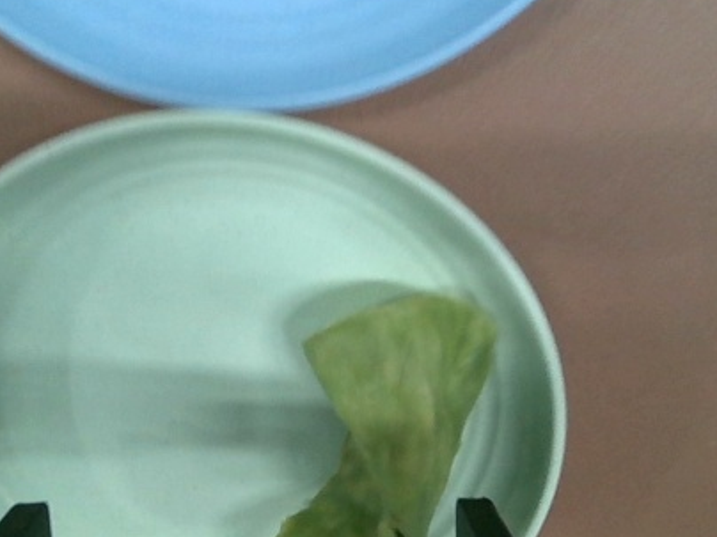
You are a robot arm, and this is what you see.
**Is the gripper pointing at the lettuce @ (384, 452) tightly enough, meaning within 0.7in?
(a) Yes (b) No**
(b)

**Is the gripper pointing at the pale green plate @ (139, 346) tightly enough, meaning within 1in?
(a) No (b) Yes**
(a)

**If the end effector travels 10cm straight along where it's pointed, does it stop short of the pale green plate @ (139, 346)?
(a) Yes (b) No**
(b)

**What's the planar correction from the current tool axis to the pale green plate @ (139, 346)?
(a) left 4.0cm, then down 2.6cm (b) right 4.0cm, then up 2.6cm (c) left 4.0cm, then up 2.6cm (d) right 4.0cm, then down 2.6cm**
(c)

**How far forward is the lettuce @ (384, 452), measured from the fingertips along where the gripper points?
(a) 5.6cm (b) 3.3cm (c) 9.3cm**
(b)

